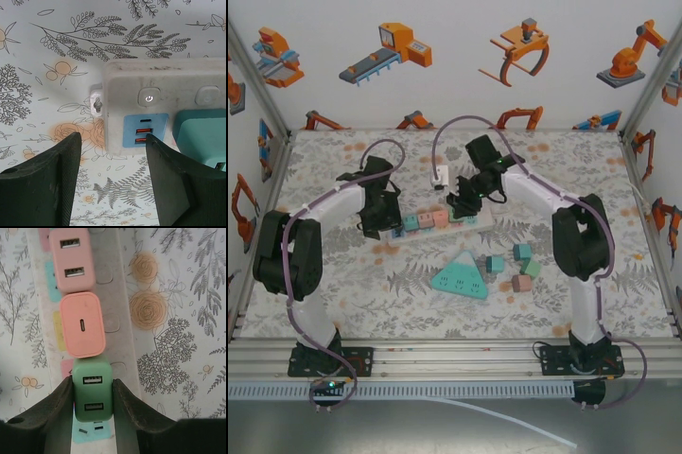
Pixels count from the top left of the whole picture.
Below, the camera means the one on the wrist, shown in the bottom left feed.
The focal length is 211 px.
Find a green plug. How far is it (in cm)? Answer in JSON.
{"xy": [92, 399], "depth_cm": 13.7}
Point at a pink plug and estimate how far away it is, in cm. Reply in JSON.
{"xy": [73, 259], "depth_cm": 13.6}
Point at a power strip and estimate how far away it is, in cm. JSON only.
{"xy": [118, 309], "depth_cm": 18.6}
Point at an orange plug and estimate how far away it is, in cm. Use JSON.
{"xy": [82, 324], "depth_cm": 14.1}
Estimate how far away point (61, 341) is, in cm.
18.6
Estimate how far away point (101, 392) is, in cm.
13.8
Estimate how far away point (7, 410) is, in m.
0.22
